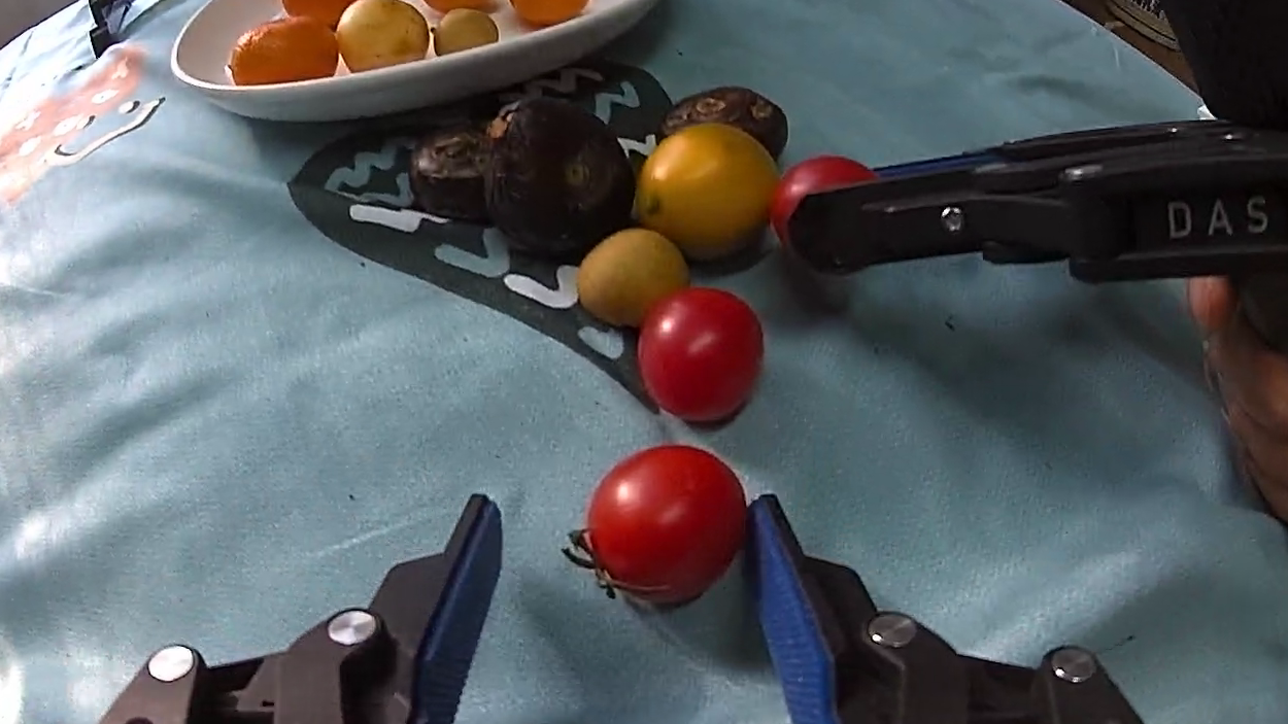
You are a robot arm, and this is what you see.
Camera distance of the orange at (285, 48)? Tell me briefly. -> The orange at (285, 48) is at a depth of 20.0 centimeters.
Measure the width of the red tomato at (703, 337) from the image. Tell me briefly. -> From the image, the width of the red tomato at (703, 337) is estimated at 2.8 centimeters.
